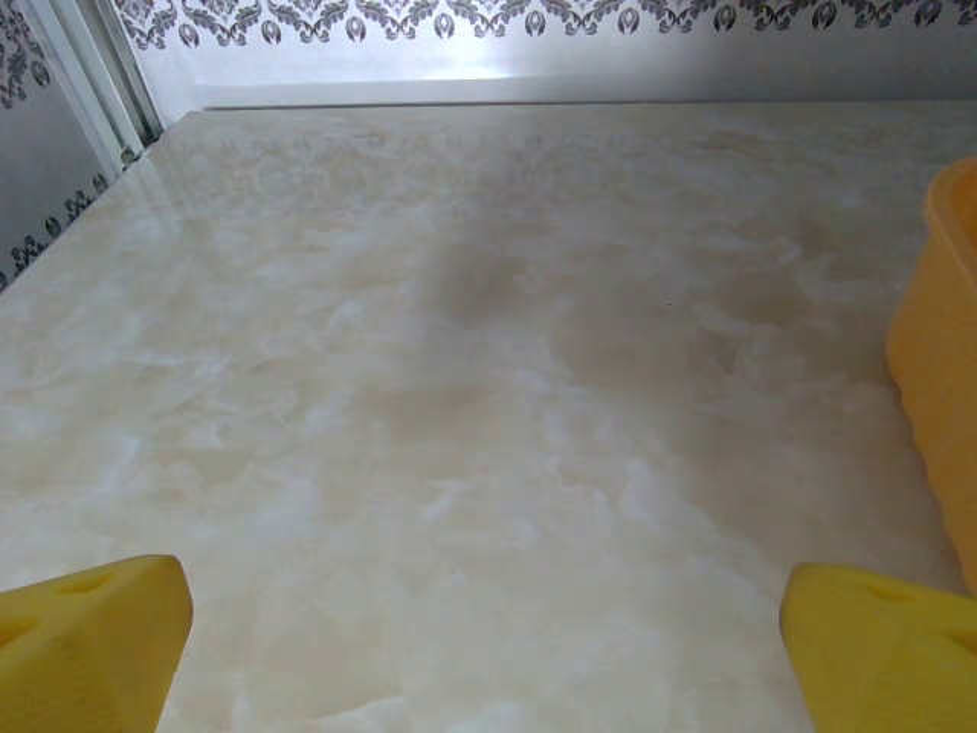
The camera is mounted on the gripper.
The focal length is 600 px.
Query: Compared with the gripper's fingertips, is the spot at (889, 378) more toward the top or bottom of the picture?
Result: The spot at (889, 378) is nearer the top of the picture than the gripper's fingertips.
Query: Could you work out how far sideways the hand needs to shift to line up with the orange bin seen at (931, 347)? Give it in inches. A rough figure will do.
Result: For the fingers to line up with the orange bin seen at (931, 347), the hand should shift 5 in right.
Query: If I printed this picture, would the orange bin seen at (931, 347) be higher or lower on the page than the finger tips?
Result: In the picture, the orange bin seen at (931, 347) appears higher than the finger tips.
